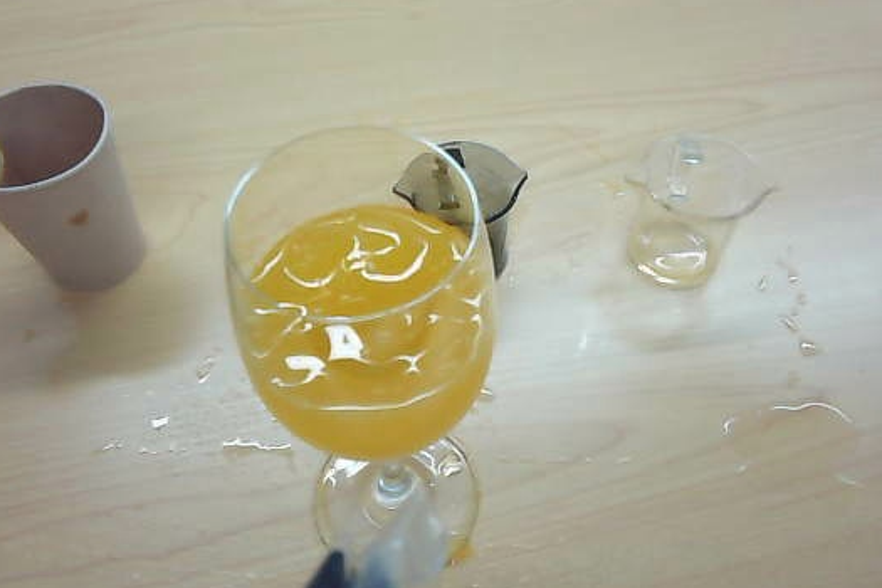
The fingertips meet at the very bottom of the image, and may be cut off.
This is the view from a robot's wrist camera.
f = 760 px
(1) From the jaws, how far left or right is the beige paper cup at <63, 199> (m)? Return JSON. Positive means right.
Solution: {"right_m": -0.163}
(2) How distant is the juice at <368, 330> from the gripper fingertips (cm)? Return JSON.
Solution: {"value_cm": 11.0}
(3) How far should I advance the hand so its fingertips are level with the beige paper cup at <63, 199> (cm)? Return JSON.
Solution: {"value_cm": 26.5}
